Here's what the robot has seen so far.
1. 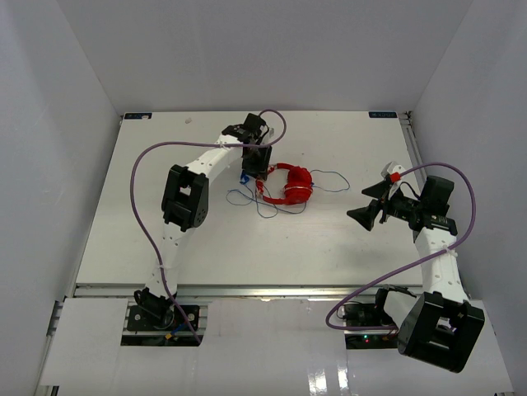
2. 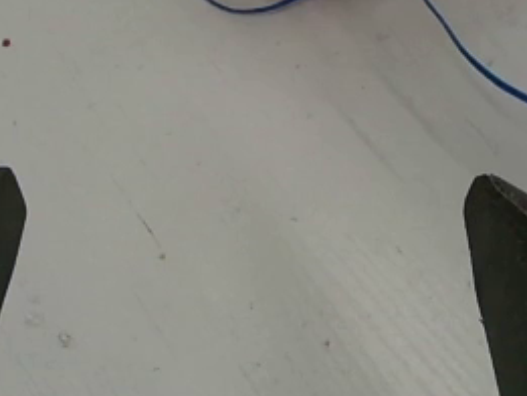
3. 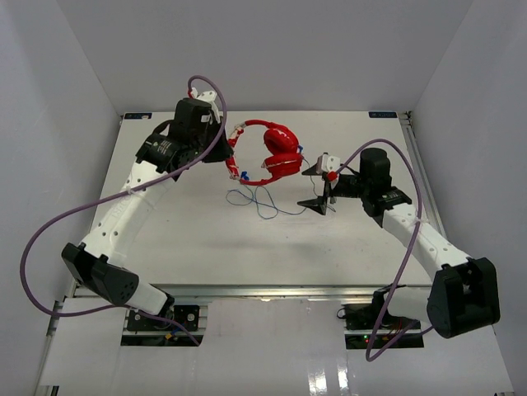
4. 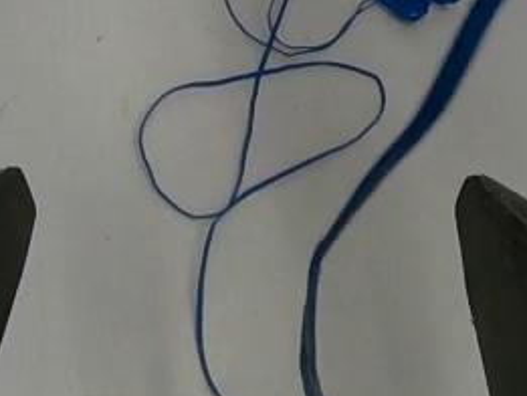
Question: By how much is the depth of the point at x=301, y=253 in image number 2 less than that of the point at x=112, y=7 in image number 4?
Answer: 0.065 meters

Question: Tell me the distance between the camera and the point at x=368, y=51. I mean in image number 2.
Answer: 0.337 meters

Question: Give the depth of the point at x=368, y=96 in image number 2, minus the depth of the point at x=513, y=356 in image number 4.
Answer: 0.208 meters

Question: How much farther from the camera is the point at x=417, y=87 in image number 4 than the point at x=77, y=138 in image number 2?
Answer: 0.072 meters

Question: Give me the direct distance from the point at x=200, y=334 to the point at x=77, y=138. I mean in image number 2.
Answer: 0.099 meters

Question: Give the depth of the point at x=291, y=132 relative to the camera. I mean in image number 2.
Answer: 0.329 meters

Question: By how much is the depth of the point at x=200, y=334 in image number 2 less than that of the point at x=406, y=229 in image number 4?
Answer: 0.074 meters

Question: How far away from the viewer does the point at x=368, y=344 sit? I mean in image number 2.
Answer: 0.301 meters

